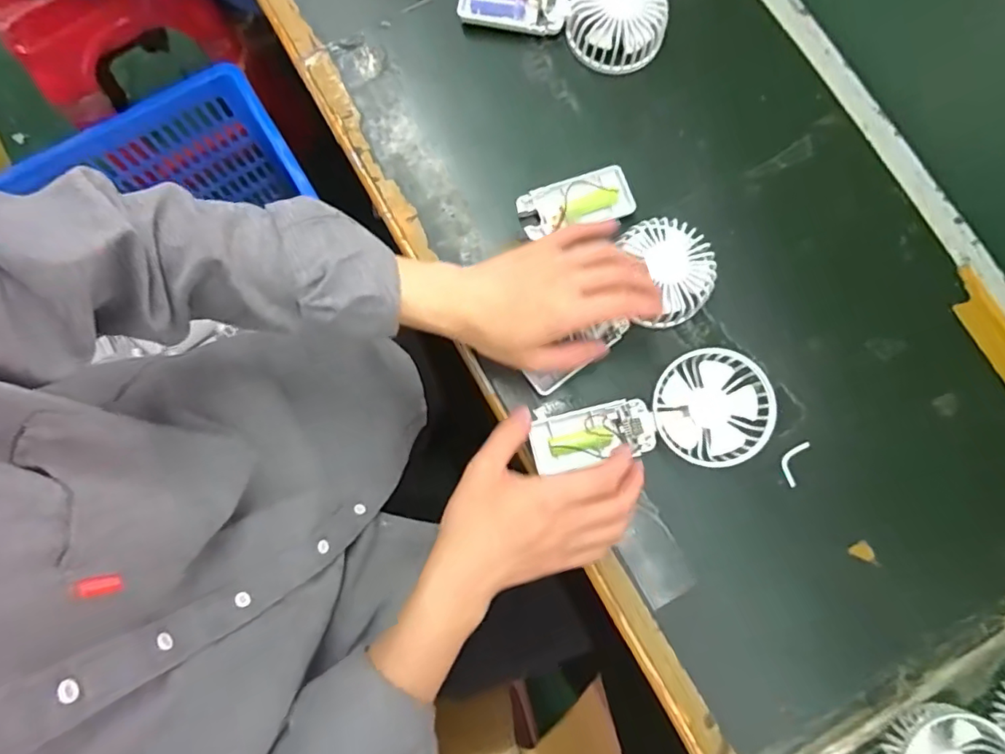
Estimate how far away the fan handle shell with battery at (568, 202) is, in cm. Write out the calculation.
Opposite edges: (519, 223), (630, 189)
True span ≈ 10.0 cm
Span in pixels = √((630 − 519)² + (223 − 189)²) = 116 px
Focal length ≈ 540 px
Distance = focal length × true span / span in pixels = 540 × 10.0 / 116 = 46.6 cm
